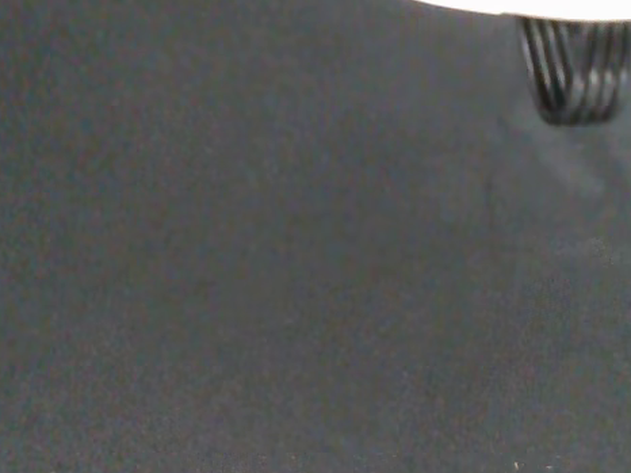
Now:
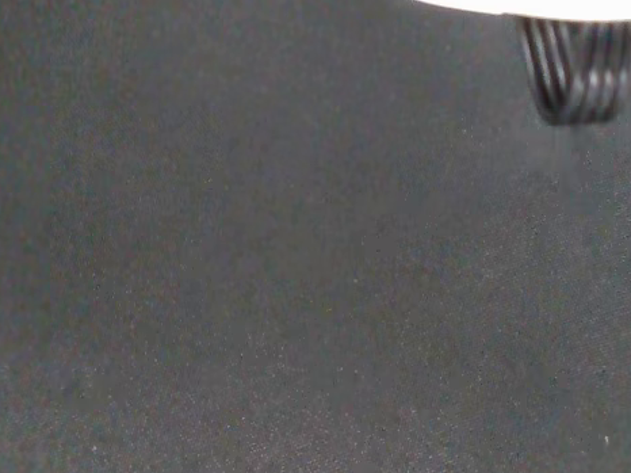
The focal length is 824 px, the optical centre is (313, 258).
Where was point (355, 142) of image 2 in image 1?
[294, 198]
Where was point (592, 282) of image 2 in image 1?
[504, 323]
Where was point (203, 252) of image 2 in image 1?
[157, 296]
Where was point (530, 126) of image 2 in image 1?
[449, 185]
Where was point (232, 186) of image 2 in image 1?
[183, 237]
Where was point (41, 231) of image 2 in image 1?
[11, 277]
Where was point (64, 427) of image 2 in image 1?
[28, 454]
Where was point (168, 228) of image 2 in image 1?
[125, 274]
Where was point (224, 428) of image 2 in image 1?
[173, 455]
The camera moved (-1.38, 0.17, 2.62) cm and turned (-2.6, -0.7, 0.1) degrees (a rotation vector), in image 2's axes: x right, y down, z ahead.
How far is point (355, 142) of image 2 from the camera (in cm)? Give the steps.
Same point in image 1: (294, 198)
Lens distortion: small
With the camera's turn undone = (294, 198) rotated by (2.6, 0.7, -0.1) degrees = (304, 160)
Disparity in x = 304 - 355 = -51 px
Pixels from centre = 304 - 313 = -9 px
Depth = (focal length · move right - pixels from centre · move ahead) / disparity = (824 · (-1.38) - (-9) · 2.62) / (-51) = (-1137.12 - (-23.58)) / (-51) = -1113.54 / (-51) = 21.8 cm
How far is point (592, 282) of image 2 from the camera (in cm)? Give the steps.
Same point in image 1: (504, 323)
Lens distortion: small
With the camera's turn undone = (504, 323) rotated by (2.6, 0.7, -0.1) degrees = (514, 285)
Disparity in x = 514 - 592 = -78 px
Pixels from centre = 514 - 313 = 201 px
Depth = (focal length · move right - pixels from centre · move ahead) / disparity = (824 · (-1.38) - 201 · 2.62) / (-78) = (-1137.12 - 526.62) / (-78) = -1663.74 / (-78) = 21.3 cm
